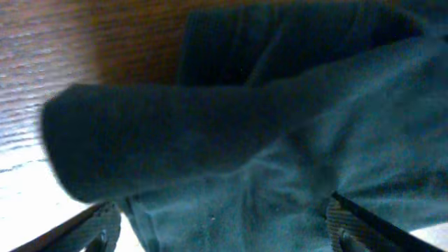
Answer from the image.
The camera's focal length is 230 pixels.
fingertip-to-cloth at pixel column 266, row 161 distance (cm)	3
